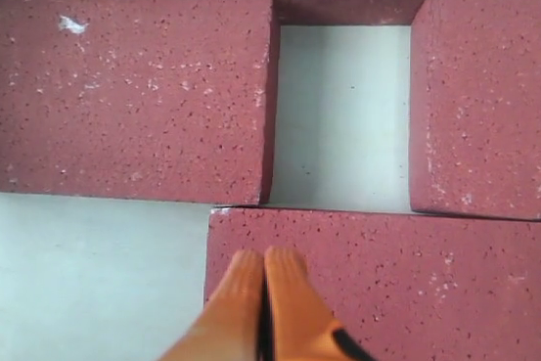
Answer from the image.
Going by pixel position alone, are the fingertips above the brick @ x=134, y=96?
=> no
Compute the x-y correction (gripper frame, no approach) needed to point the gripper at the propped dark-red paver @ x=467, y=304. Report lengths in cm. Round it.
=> right: 10 / down: 8
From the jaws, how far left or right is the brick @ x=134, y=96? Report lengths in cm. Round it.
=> left: 7
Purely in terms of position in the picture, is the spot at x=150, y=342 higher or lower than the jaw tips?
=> lower
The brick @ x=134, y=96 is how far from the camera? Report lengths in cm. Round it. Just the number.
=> 27
